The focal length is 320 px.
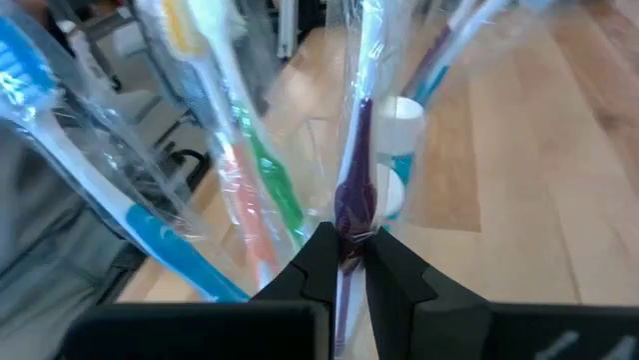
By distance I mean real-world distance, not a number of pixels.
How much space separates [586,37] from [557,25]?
42mm

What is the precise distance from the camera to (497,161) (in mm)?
238

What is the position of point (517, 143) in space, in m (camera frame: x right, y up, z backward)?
(0.152, 0.029, -0.247)

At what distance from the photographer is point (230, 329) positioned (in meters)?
0.036

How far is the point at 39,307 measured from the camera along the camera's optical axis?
0.469 meters

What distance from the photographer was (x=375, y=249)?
3.31 inches

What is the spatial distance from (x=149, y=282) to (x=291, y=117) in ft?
0.674

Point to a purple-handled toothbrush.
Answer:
(354, 190)

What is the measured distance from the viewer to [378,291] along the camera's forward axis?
81 millimetres

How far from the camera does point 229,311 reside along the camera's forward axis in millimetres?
35

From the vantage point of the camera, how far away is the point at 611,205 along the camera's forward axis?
193 millimetres

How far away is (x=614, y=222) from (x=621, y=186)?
3.2 cm

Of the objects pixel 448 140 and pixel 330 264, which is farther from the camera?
pixel 448 140

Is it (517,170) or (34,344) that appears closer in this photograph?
(517,170)

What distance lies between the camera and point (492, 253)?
187 millimetres

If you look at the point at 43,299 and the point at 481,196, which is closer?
the point at 481,196

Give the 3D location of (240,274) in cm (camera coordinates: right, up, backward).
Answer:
(-5.3, -6.2, -21.5)

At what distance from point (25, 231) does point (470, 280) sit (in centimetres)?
62.4
